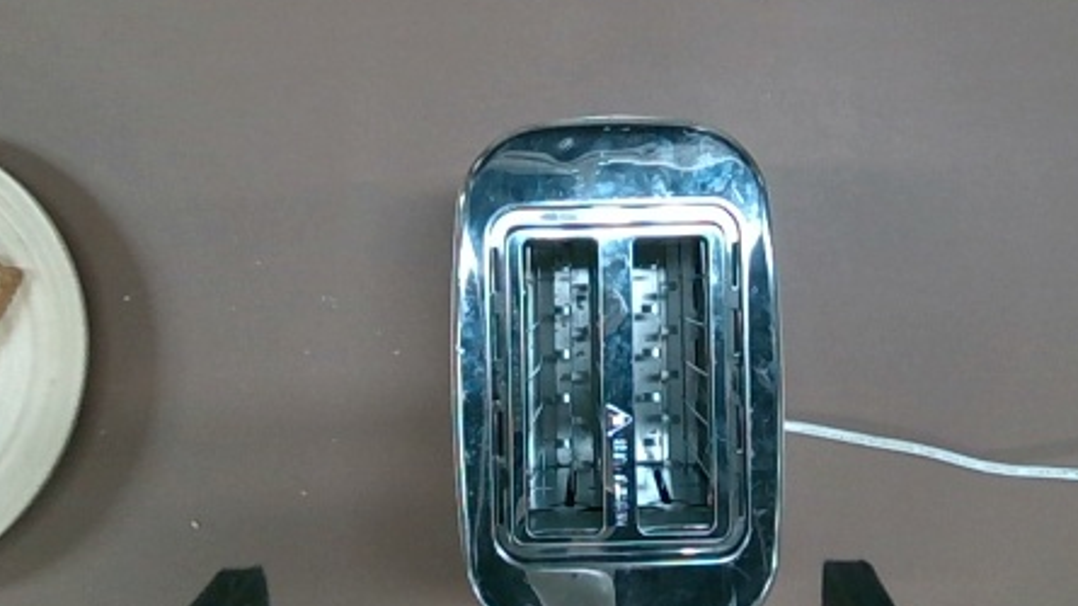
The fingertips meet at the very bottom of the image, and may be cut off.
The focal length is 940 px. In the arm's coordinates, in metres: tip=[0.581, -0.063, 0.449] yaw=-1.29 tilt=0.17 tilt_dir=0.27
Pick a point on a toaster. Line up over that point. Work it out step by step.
Toaster: pixel (618, 379)
Where the gripper would land: (583, 386)
Gap right in the image ≈ 0.017 m
Gap up in the image ≈ 0.009 m
Image right, in the arm's axes = (cos(yaw), sin(yaw)) = (cos(-1.29), sin(-1.29)) = (0.277, -0.961)
Image up, in the arm's axes = (-sin(yaw), cos(yaw)) = (0.961, 0.277)
Move = gap right * image right + gap up * image up = 0.017 * (0.277, -0.961) + 0.009 * (0.961, 0.277) = (0.013, -0.014) m
Goal = tip + move = (0.581, -0.063) + (0.013, -0.014) = (0.594, -0.077) m
Length of the move = sqrt(0.013^2 + (-0.014)^2) = 0.019 m
Already lined up (within 0.02 m)? 0.019 < 0.02, so yes
